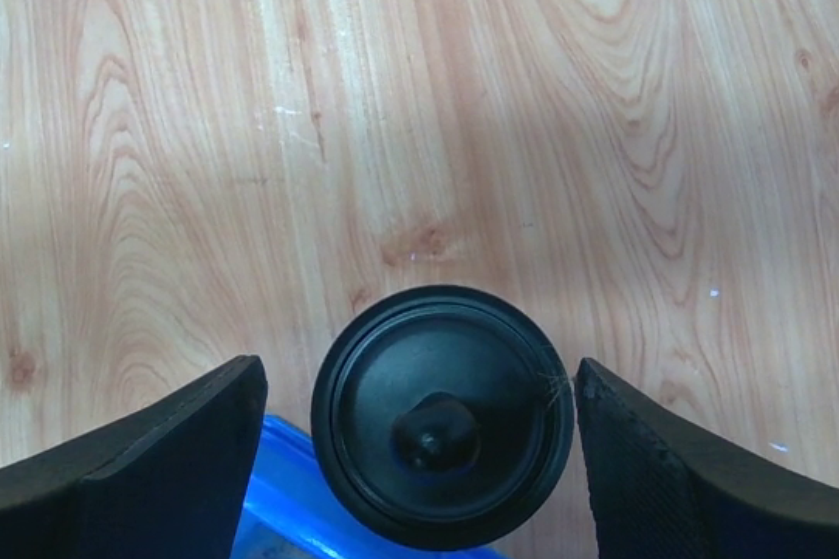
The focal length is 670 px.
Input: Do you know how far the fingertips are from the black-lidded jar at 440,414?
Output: 2.7 cm
